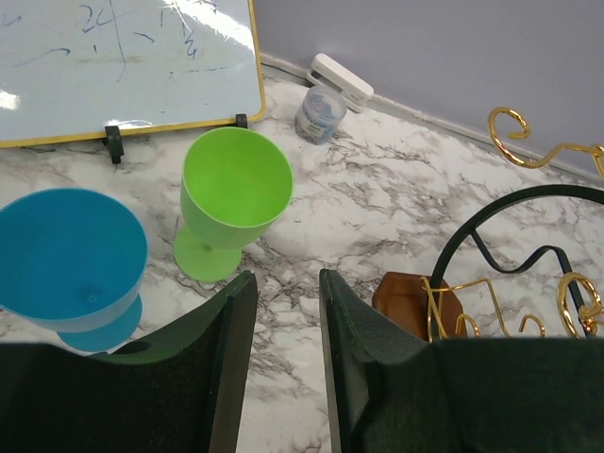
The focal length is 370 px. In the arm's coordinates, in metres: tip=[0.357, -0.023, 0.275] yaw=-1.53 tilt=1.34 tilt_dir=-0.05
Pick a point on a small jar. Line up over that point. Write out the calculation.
Small jar: at (319, 115)
Spot straight below the gripper: (199, 356)
Offset right in the picture: about 0.110 m
Offset up in the picture: about 0.300 m
Picture right, in the arm's axes = (cos(yaw), sin(yaw)) = (cos(-1.53), sin(-1.53)) = (0.041, -0.999)
Picture up, in the arm's axes = (-sin(yaw), cos(yaw)) = (0.999, 0.041)
Move = offset right * picture right + offset up * picture up = 0.110 * (0.041, -0.999) + 0.300 * (0.999, 0.041) = (0.304, -0.098) m
Target = tip + move = (0.357, -0.023) + (0.304, -0.098) = (0.661, -0.121) m
Distance to move = sqrt(0.304^2 + (-0.098)^2) = 0.319 m
Already lined up (within 0.02 m)? 0.319 >= 0.02, so no
